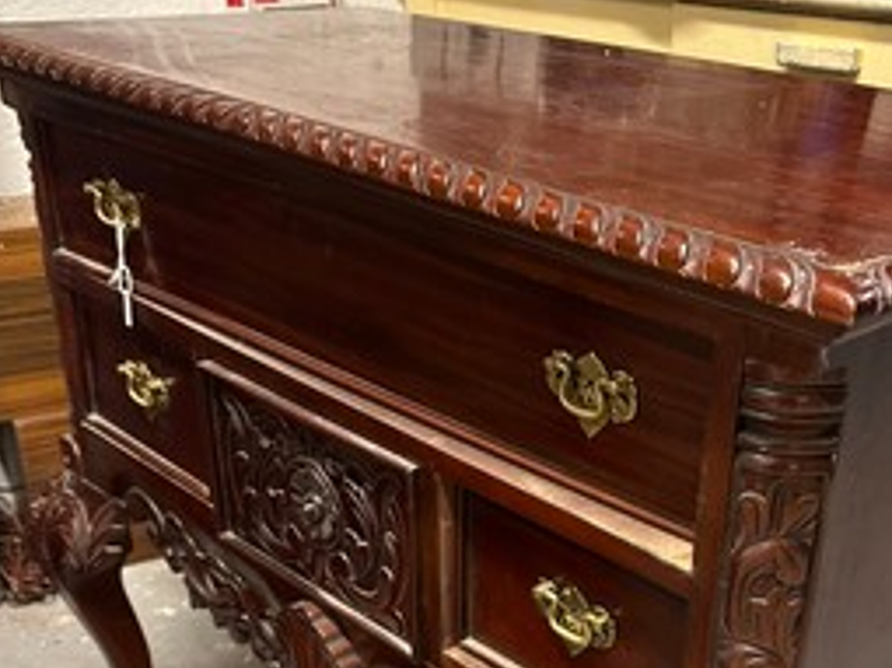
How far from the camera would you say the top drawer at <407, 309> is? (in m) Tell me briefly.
About 1.31 m.
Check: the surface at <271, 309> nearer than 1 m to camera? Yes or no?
no
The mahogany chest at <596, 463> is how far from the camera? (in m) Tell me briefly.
It's about 1.22 m away.
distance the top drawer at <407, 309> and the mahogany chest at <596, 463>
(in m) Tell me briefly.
Around 0.21 m, point to point.
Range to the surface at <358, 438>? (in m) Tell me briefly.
That's 1.38 m.
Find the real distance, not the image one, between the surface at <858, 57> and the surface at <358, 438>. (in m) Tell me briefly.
About 1.28 m, straight-line.
